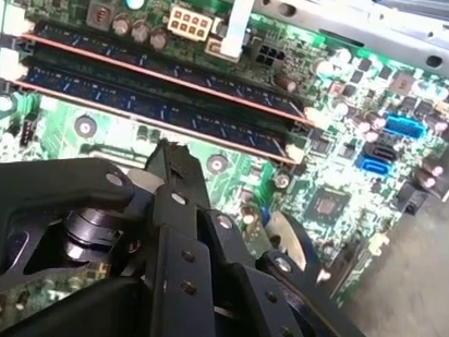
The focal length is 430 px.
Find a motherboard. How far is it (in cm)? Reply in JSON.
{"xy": [324, 132], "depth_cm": 23.2}
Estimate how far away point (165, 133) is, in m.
0.231
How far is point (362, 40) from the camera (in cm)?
21.9
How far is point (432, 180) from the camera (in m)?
0.234
